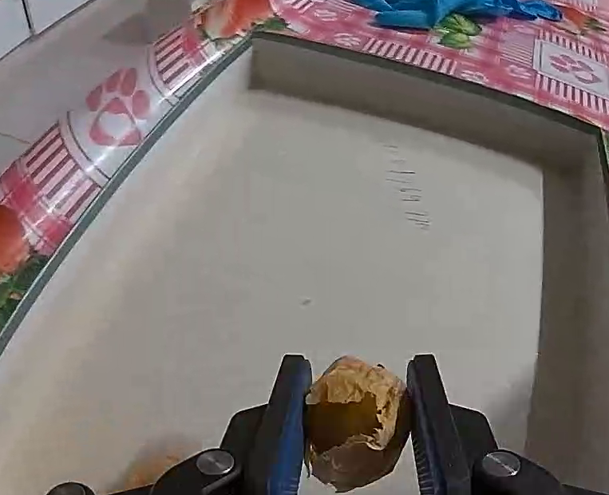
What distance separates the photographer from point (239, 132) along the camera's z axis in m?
0.262

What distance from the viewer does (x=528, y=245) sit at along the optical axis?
218 millimetres

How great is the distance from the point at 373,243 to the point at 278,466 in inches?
5.80

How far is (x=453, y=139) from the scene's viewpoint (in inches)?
10.44

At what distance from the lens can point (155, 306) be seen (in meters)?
0.194

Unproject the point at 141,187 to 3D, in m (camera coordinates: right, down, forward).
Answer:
(-0.072, -0.026, 0.208)

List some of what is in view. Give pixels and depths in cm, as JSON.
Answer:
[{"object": "white tray", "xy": [355, 193], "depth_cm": 23.5}, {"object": "torn papery husk", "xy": [355, 437], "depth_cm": 9.9}]

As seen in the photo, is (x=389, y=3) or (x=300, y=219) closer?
(x=300, y=219)

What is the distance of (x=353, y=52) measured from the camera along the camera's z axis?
0.262 metres

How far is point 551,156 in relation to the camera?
0.823 feet

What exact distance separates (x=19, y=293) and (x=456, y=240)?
19.9 cm

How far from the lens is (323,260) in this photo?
0.210 m

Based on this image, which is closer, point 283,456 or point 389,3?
point 283,456

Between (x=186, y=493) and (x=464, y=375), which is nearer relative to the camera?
(x=186, y=493)

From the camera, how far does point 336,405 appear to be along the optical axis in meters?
0.103

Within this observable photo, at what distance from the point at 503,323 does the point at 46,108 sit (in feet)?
4.268

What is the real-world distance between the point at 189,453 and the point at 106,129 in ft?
0.534

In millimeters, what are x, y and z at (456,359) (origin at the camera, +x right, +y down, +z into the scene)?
(59, 44, 182)
